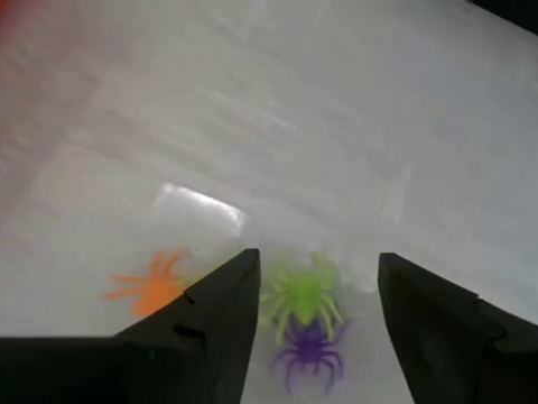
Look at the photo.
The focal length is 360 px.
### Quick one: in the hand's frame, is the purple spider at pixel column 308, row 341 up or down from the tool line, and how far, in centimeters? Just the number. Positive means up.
-4.0

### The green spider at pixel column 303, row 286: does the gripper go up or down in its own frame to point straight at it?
down

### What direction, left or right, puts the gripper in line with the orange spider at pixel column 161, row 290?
left

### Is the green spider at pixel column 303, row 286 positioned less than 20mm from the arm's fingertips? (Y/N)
N

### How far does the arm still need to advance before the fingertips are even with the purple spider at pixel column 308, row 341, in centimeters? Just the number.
1.3

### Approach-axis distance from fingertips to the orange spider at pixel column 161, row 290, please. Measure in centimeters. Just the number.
1.8

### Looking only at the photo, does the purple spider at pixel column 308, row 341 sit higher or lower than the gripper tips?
lower

